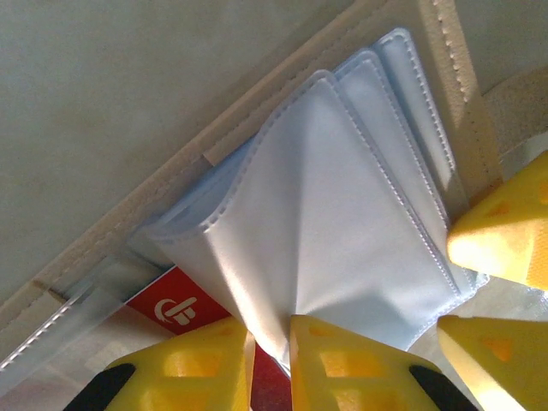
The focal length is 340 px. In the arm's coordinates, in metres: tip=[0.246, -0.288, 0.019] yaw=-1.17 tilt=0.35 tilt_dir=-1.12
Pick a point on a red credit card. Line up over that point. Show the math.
Red credit card: pixel (172, 301)
Spot straight below the gripper: (271, 331)
Error right in the image: about -0.025 m
Error up in the image: about 0.018 m
Image right, in the arm's axes = (cos(yaw), sin(yaw)) = (cos(-1.17), sin(-1.17)) = (0.390, -0.921)
Image up, in the arm's axes = (-sin(yaw), cos(yaw)) = (0.921, 0.390)
Move = error right * image right + error up * image up = -0.025 * (0.390, -0.921) + 0.018 * (0.921, 0.390) = (0.007, 0.030) m
Goal = tip + move = (0.246, -0.288) + (0.007, 0.030) = (0.253, -0.258) m
Distance to move = sqrt(0.007^2 + 0.030^2) = 0.031 m
Already lined up (within 0.02 m)? 0.031 >= 0.02, so no
